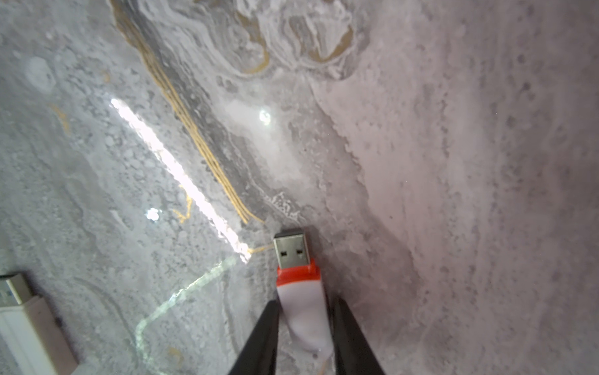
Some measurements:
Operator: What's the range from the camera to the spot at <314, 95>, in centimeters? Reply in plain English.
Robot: Relative to the camera, the spot at <314, 95> sits at a depth of 7.5 centimeters.
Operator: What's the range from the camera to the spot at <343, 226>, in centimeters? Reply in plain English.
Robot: Relative to the camera, the spot at <343, 226> sits at a depth of 8.6 centimeters.
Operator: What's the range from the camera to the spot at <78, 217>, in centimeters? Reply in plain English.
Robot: Relative to the camera, the spot at <78, 217> sits at a depth of 9.4 centimeters.
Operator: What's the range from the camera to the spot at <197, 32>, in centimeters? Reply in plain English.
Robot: Relative to the camera, the spot at <197, 32> sits at a depth of 7.2 centimeters.
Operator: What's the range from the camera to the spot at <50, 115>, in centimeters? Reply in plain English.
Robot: Relative to the camera, the spot at <50, 115> sits at a depth of 8.3 centimeters.
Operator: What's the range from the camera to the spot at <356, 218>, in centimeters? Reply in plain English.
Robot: Relative to the camera, the spot at <356, 218> sits at a depth of 8.5 centimeters.
